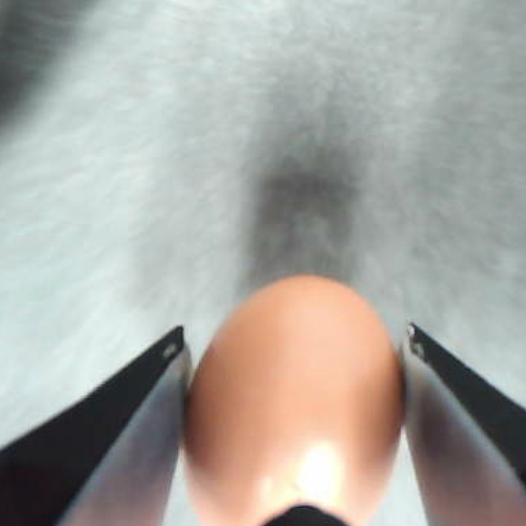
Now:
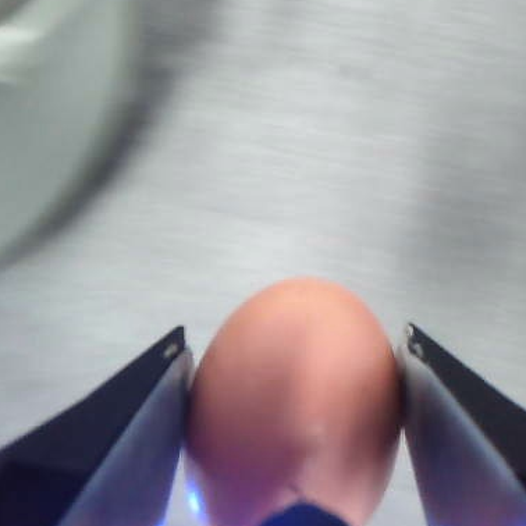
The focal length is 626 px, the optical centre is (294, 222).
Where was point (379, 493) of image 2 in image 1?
moved
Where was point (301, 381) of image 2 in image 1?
moved
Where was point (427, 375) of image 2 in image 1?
on the gripper
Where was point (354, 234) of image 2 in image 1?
[454, 219]
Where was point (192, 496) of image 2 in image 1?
moved
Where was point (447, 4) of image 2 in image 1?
out of view
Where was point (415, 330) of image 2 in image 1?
on the gripper
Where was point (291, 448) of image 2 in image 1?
moved
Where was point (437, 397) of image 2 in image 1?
on the gripper
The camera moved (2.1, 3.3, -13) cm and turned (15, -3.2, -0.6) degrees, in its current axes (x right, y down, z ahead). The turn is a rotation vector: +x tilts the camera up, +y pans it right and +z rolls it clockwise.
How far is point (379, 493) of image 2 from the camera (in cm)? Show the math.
In image 1: it moved, so can't triangulate
Depth by eye ~ 11.2 cm
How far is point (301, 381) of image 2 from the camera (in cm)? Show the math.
In image 1: it moved, so can't triangulate
Depth by eye ~ 10.7 cm
